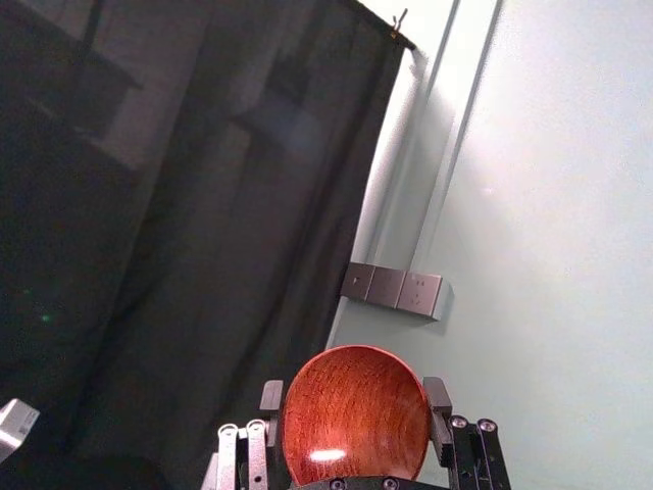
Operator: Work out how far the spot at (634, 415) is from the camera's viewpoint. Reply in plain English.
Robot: Roughly 57.8 centimeters from the viewpoint.
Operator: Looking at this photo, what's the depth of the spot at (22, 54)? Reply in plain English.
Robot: 68.1 centimeters, roughly.
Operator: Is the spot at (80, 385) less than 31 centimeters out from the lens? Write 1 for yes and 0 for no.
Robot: 0
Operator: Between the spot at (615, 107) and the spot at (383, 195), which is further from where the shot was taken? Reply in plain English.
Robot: The spot at (383, 195), I'd say.
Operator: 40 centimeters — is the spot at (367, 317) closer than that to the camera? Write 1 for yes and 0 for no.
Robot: 0
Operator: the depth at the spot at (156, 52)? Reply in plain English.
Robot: It's roughly 77.5 centimeters from the lens.
